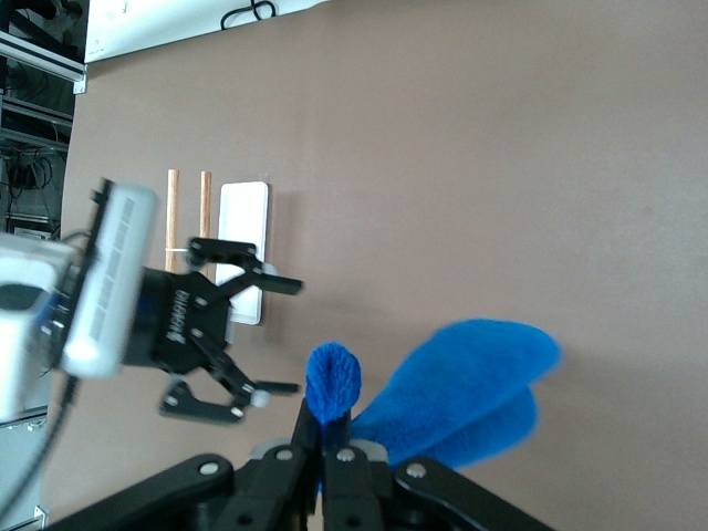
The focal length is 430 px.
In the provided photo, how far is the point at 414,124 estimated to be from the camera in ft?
1.927

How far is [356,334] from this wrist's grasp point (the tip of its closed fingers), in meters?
0.463

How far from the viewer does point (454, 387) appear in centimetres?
17.6

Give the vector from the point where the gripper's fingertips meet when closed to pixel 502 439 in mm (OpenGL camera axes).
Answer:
(73, -14, -17)

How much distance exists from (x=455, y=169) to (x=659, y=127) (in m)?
0.220

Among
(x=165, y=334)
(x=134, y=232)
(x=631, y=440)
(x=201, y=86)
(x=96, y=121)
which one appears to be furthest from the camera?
(x=96, y=121)

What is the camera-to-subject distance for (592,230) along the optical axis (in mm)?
471

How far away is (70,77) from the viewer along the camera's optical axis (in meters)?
1.074

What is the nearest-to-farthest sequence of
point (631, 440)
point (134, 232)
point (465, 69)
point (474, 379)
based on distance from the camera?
point (474, 379)
point (134, 232)
point (631, 440)
point (465, 69)

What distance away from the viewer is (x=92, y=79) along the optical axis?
3.416 ft

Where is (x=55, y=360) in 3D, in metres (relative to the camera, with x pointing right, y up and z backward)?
(-0.201, -0.062, -0.283)

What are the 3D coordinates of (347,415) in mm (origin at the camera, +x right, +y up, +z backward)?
(-3, -51, -147)

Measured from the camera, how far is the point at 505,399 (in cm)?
18.6

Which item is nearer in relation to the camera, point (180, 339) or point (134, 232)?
point (134, 232)

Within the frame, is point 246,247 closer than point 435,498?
No

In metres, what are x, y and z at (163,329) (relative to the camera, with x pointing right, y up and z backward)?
(-0.156, -0.050, -0.343)

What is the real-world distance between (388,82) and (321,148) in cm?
14.1

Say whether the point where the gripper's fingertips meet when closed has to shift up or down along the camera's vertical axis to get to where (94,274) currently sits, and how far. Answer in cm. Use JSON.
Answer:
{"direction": "up", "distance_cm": 5.4}

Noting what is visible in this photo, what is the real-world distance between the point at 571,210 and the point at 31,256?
1.670ft

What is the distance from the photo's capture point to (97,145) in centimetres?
101.9

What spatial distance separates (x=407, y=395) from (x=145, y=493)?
0.098 metres

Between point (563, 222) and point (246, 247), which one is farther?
point (563, 222)

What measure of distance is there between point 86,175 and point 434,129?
2.954 ft

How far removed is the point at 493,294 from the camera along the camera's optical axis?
52.5cm

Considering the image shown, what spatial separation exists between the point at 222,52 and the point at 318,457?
84.2 cm

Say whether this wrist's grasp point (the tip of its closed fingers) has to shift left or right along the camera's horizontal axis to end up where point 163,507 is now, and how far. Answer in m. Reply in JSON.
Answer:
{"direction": "left", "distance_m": 0.033}

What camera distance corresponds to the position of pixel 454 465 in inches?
6.56
